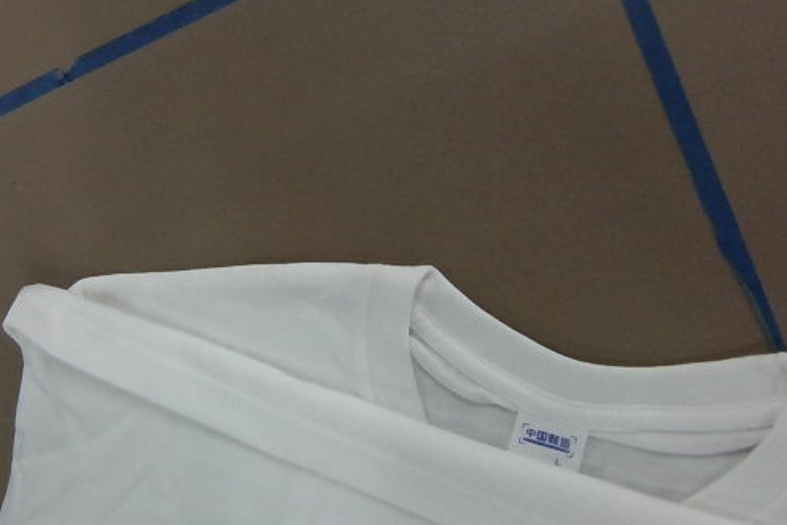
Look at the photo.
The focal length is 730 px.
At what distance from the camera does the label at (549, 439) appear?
Somewhere near 31.7 centimeters.

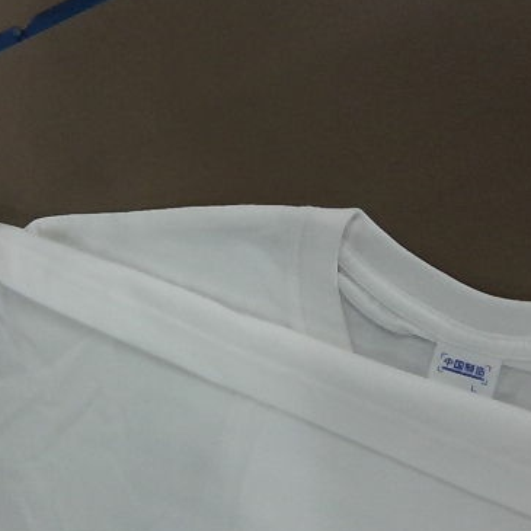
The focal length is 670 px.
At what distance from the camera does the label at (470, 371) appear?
Somewhere near 31.5 centimeters.

